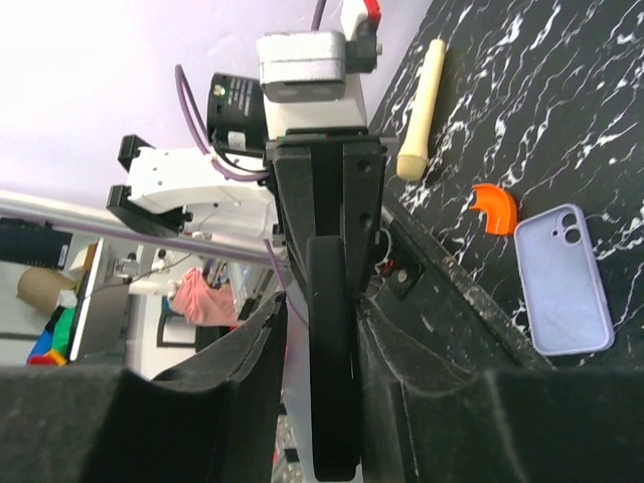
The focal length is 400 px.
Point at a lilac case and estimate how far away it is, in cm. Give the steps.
Position in the image: (567, 306)
Edge pixels: (542, 214), (577, 352)
Apparent span = √((577 - 542)² + (352 - 214)²) = 142 px
Actual span ≈ 15.2 cm
Depth = focal length · actual span / apparent span = 400 · 15.2 / 142 = 42.8 cm
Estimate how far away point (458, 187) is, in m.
0.568
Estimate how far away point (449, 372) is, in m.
0.075
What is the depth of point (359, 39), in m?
0.181
